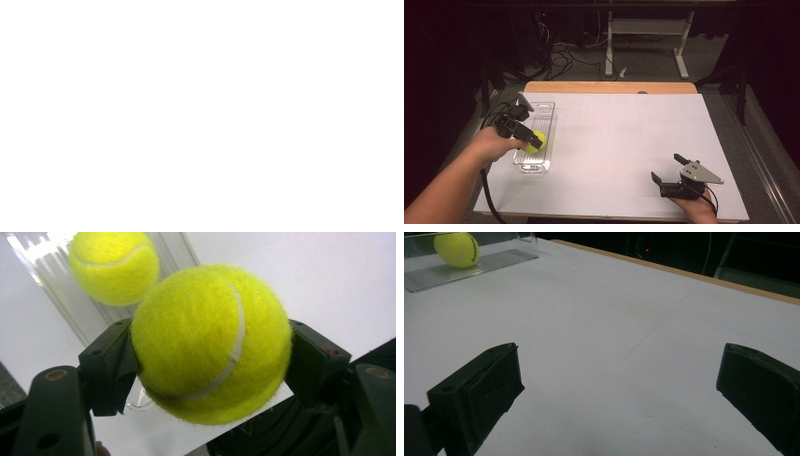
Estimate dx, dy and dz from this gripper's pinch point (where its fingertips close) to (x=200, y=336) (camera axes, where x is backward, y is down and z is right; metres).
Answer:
(0.033, 0.002, -0.004)

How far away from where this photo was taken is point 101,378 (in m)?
0.074

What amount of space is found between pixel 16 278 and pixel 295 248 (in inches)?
13.16

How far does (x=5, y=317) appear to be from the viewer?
0.195 meters

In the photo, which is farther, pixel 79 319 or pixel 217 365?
pixel 79 319

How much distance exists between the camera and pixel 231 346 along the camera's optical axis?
75mm

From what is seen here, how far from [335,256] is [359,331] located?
12.3 cm

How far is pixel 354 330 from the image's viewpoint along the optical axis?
313 mm

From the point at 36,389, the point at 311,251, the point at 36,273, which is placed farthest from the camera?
the point at 311,251

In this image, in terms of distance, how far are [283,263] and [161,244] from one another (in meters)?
0.164

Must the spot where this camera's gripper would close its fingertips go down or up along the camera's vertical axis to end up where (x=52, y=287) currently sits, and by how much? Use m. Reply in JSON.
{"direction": "up", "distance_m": 0.053}

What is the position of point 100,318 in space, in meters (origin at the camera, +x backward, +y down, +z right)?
(-0.216, -0.028, -0.104)

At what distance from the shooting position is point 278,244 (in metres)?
0.274

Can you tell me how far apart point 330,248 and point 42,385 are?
382 millimetres

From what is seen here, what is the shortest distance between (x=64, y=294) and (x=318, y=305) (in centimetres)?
32.1

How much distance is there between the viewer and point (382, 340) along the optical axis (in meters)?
0.333

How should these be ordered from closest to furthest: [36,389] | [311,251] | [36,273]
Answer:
[36,389] < [36,273] < [311,251]

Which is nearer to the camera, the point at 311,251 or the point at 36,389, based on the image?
the point at 36,389

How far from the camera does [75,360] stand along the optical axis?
0.717 ft

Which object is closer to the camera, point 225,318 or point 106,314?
point 225,318

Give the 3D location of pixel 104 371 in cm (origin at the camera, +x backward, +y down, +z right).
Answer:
(-7.4, 1.0, -3.4)

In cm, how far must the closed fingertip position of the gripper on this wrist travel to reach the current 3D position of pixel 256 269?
19.1

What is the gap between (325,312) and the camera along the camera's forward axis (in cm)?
29.5

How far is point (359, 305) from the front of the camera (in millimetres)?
320

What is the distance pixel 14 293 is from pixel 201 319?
22.2 centimetres

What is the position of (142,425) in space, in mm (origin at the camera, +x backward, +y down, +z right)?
(-271, 109, -75)

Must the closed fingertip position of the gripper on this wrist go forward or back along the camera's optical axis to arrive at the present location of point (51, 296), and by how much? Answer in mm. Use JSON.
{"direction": "forward", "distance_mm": 97}
